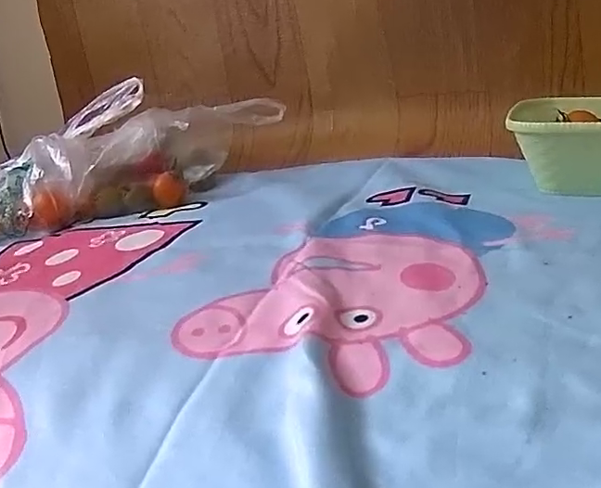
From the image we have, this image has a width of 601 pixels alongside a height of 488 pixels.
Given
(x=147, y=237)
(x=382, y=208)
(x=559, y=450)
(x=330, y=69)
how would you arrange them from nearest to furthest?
(x=559, y=450)
(x=382, y=208)
(x=147, y=237)
(x=330, y=69)

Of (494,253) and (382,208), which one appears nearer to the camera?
(494,253)

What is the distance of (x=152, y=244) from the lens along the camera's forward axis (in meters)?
0.505

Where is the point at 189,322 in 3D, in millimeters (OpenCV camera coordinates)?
(-60, 41, 367)

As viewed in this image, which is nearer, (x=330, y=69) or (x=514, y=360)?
(x=514, y=360)

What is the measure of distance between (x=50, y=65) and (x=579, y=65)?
59.5 centimetres

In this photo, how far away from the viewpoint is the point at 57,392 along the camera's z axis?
32.4 cm

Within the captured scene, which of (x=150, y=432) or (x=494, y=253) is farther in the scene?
(x=494, y=253)

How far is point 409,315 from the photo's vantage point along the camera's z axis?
0.323m

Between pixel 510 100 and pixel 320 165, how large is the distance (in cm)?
18.8

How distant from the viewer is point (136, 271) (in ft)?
1.498

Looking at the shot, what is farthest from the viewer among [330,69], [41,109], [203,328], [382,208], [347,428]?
[41,109]

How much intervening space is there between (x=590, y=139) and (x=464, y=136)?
21.2cm

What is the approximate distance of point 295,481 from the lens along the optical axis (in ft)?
0.751

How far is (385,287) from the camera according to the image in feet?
1.176

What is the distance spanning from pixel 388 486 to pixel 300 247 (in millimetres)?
229

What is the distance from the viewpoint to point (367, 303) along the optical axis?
344mm

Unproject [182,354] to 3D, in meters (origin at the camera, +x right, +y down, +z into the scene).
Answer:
(-0.058, 0.053, 0.332)

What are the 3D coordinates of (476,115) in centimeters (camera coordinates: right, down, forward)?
(16.2, -12.4, 63.3)

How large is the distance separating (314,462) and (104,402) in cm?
12.3

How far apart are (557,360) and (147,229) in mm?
370

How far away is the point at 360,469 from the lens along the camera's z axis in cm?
22.9

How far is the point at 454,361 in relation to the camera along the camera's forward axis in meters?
0.278
